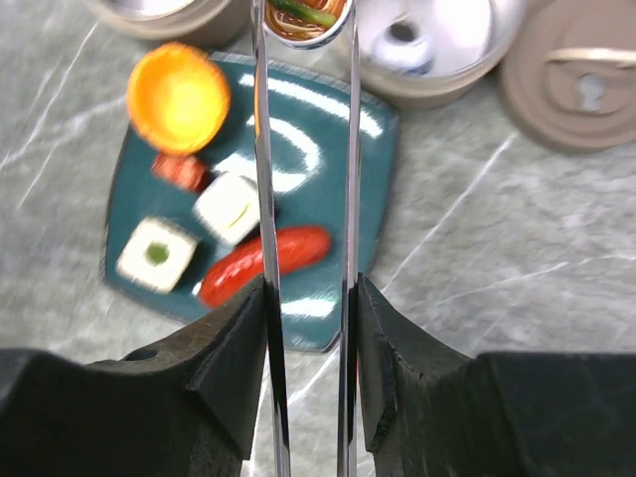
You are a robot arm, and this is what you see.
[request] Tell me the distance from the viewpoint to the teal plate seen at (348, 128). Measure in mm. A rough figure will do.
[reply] 258
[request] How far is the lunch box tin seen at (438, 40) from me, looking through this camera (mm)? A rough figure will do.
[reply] 261
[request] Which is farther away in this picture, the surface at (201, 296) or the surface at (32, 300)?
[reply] surface at (32, 300)
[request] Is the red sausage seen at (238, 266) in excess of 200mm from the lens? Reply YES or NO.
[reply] YES
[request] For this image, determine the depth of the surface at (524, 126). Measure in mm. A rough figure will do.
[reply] 260
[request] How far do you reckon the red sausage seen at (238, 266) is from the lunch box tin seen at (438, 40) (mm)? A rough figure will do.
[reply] 200
